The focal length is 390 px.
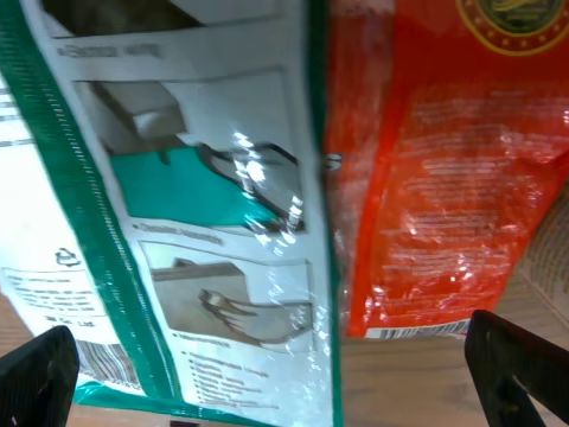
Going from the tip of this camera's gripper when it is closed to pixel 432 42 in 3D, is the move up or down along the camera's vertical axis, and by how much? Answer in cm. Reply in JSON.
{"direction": "up", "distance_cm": 7.1}

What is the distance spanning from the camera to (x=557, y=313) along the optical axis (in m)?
0.12

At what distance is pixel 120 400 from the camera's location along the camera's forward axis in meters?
0.18

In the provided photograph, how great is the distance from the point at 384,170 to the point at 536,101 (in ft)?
0.12

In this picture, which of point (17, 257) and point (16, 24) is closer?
point (16, 24)

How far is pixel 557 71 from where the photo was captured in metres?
0.09

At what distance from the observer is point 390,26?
8.3 centimetres

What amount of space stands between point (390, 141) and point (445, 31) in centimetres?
2.6

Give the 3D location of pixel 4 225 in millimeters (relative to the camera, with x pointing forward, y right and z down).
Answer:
(134, -103, 5)

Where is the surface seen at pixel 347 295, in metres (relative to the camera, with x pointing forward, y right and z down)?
(0.130, 0.021, 0.028)

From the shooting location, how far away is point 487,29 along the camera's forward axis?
0.278 feet

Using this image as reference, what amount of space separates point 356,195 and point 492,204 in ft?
0.13

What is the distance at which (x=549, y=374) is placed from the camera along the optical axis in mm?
71

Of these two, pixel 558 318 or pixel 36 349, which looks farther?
pixel 558 318

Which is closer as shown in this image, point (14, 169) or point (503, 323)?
point (503, 323)

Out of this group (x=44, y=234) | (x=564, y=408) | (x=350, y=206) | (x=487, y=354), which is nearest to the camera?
(x=564, y=408)

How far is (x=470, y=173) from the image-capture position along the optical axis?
0.10 metres

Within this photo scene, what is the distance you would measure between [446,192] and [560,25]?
4.4cm

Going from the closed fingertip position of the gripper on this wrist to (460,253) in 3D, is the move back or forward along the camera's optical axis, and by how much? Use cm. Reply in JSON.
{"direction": "forward", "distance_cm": 2.4}

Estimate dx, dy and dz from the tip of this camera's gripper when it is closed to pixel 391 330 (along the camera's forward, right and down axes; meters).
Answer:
(0.043, 0.043, 0.007)

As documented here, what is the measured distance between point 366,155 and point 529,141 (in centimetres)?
4.1

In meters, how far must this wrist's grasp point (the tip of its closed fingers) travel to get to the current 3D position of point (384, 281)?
0.05

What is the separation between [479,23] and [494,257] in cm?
7.0

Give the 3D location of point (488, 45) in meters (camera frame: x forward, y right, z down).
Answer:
(0.086, 0.045, -0.037)

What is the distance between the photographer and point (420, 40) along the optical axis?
0.08 meters

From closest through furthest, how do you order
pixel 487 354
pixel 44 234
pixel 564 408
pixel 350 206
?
pixel 564 408
pixel 487 354
pixel 350 206
pixel 44 234

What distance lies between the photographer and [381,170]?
0.10m
